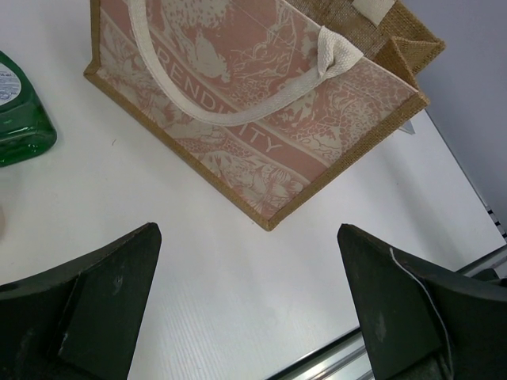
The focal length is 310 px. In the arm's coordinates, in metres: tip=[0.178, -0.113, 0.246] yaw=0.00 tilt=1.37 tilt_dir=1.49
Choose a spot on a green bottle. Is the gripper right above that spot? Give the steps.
Green bottle: at (20, 119)
Going straight down, the gripper lands at: (167, 302)
Gap right in the picture ≈ -0.180 m
Gap up in the picture ≈ 0.158 m
Picture right, in the arm's axes = (cos(yaw), sin(yaw)) = (cos(0.00), sin(0.00)) = (1.000, 0.000)
Picture up, in the arm's axes = (-sin(yaw), cos(yaw)) = (0.000, 1.000)
Move = gap right × picture right + gap up × picture up = -0.180 × (1.000, 0.000) + 0.158 × (0.000, 1.000) = (-0.180, 0.158) m
Goal = tip + move = (0.178, -0.113) + (-0.180, 0.158) = (-0.002, 0.045) m
Distance to move = √((-0.180)² + 0.158²) = 0.240 m
Lined up (within 0.02 m)? 0.240 ≥ 0.02, so no
